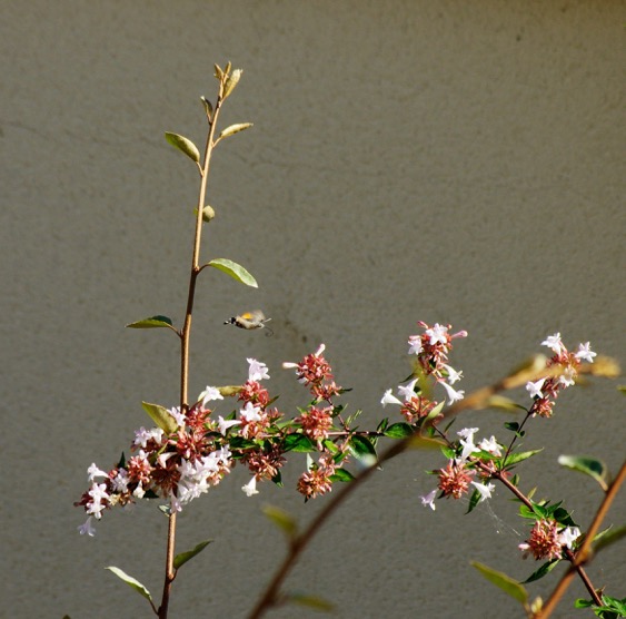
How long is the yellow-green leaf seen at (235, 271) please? 0.04 meters
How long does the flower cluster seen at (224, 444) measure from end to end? 0.23 meters
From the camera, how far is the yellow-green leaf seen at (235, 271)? 1.37 meters
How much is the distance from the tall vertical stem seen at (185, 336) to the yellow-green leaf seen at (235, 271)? 0.09 meters
